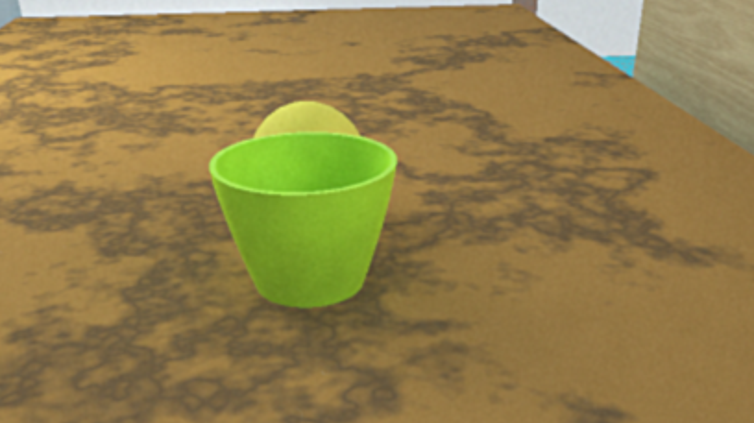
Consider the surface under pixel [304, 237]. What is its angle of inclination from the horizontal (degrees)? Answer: about 76°
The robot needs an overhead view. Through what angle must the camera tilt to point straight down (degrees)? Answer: about 67°
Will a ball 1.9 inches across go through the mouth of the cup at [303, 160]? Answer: yes
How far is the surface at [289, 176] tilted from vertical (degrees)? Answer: about 14°
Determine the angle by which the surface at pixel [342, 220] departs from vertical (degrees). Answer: about 12°
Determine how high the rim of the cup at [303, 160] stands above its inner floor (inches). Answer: about 2.4 inches
